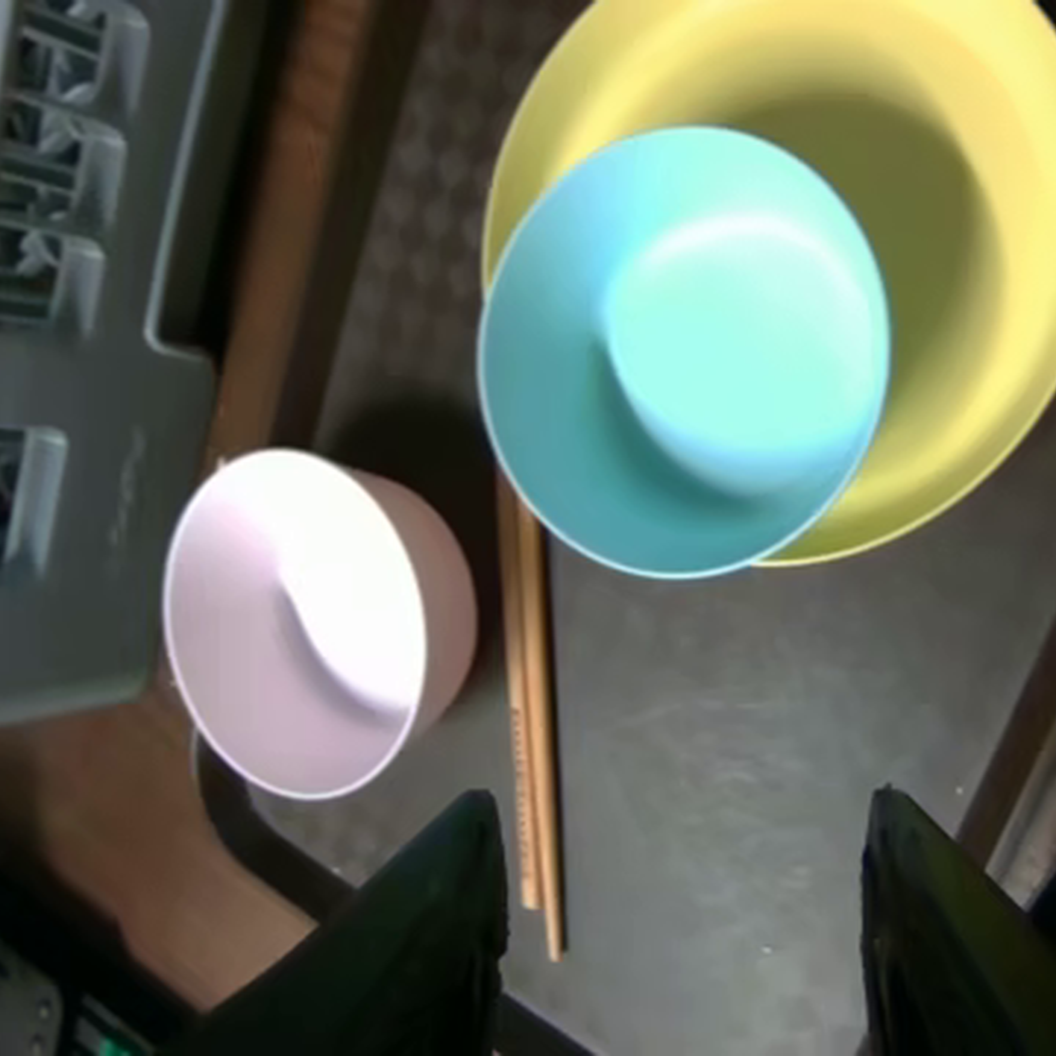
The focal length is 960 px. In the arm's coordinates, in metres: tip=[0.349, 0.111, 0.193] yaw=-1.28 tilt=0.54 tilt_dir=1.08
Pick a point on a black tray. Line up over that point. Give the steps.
Black tray: pixel (770, 690)
Where the gripper would land: (944, 607)
Gap right in the picture ≈ -0.054 m
Gap up in the picture ≈ -0.031 m
Picture right, in the arm's axes = (cos(yaw), sin(yaw)) = (cos(-1.28), sin(-1.28)) = (0.287, -0.958)
Picture up, in the arm's axes = (-sin(yaw), cos(yaw)) = (0.958, 0.287)
Move = gap right · picture right + gap up · picture up = -0.054 · (0.287, -0.958) + (-0.031) · (0.958, 0.287) = (-0.045, 0.043) m
New position = tip + move = (0.349, 0.111) + (-0.045, 0.043) = (0.304, 0.154) m
Distance to move = √((-0.045)² + 0.043²) = 0.062 m
Lined up to begin with (within 0.02 m)? 0.062 ≥ 0.02, so no
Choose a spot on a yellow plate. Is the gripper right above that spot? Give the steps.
Yellow plate: pixel (919, 92)
Where the gripper would land: (944, 607)
Gap right in the picture ≈ -0.009 m
Gap up in the picture ≈ 0.146 m
Picture right, in the arm's axes = (cos(yaw), sin(yaw)) = (cos(-1.28), sin(-1.28)) = (0.287, -0.958)
Picture up, in the arm's axes = (-sin(yaw), cos(yaw)) = (0.958, 0.287)
Move = gap right · picture right + gap up · picture up = -0.009 · (0.287, -0.958) + 0.146 · (0.958, 0.287) = (0.137, 0.051) m
New position = tip + move = (0.349, 0.111) + (0.137, 0.051) = (0.486, 0.162) m
Distance to move = √(0.137² + 0.051²) = 0.146 m
Lined up (within 0.02 m)? 0.146 ≥ 0.02, so no
